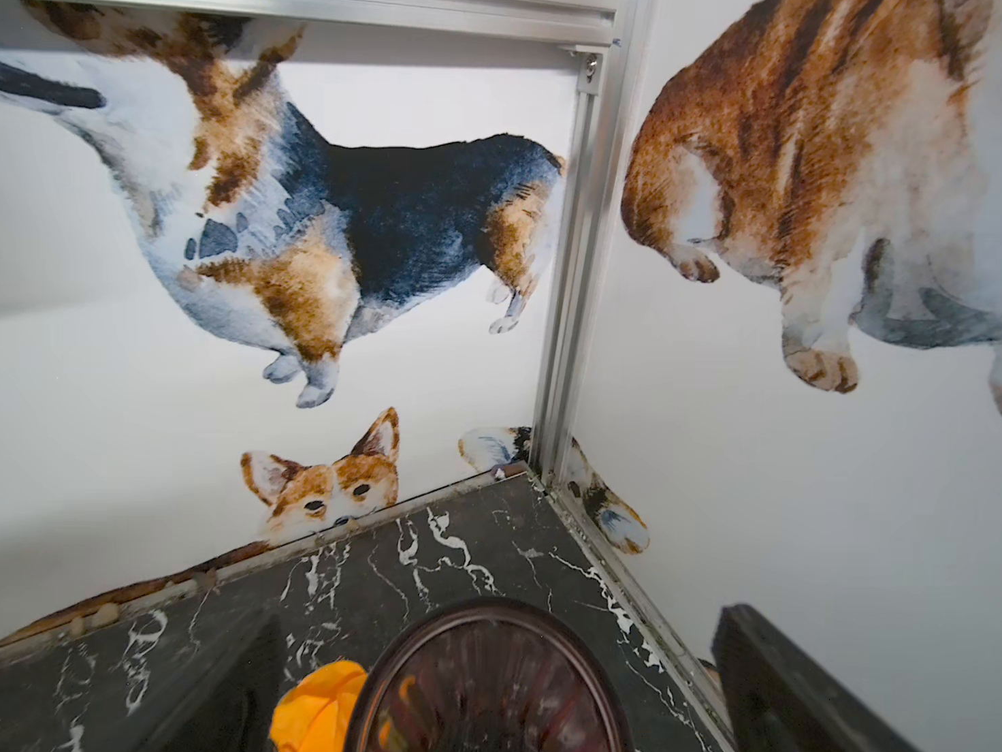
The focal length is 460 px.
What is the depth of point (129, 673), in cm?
35.5
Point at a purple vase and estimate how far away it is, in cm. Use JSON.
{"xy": [489, 704], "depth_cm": 19.5}
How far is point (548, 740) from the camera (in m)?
0.183
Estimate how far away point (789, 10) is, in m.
0.258
